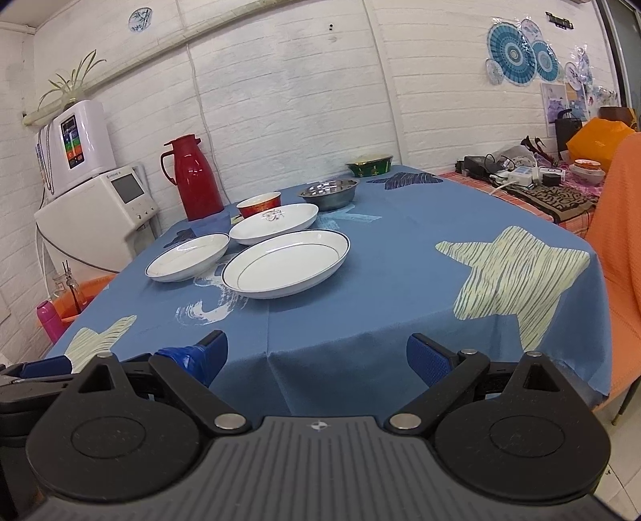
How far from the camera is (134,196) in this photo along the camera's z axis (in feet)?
2.915

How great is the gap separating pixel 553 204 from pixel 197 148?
1124 millimetres

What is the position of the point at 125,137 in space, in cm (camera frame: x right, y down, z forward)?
(-75.6, -47.9, 90.8)

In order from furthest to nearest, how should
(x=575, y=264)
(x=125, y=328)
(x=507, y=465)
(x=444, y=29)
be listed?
1. (x=444, y=29)
2. (x=125, y=328)
3. (x=575, y=264)
4. (x=507, y=465)

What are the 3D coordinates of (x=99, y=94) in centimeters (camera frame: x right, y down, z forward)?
(-88.3, -66.8, 81.1)

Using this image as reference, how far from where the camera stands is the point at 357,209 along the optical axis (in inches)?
24.60

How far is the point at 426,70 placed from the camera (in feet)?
3.063

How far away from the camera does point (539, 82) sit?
95.5 centimetres

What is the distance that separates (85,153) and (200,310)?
82.7 centimetres

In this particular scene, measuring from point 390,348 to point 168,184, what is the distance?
104.9 cm

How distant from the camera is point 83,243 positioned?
2.645ft

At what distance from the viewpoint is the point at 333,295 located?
1.120ft

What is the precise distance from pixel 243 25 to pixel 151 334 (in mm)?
1057

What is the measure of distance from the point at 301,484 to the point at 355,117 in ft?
3.655

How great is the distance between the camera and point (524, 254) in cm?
31.3

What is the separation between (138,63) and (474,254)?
1219 millimetres

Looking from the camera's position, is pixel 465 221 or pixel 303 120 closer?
pixel 465 221

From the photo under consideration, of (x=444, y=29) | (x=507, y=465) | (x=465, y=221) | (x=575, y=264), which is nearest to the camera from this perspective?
(x=507, y=465)

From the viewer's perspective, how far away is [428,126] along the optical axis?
1.025 metres

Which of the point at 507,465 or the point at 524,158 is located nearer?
the point at 507,465

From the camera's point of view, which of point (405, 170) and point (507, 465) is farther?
point (405, 170)

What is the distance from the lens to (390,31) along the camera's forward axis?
2.831 feet

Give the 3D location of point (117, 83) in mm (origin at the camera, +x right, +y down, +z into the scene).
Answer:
(-795, -694, 812)
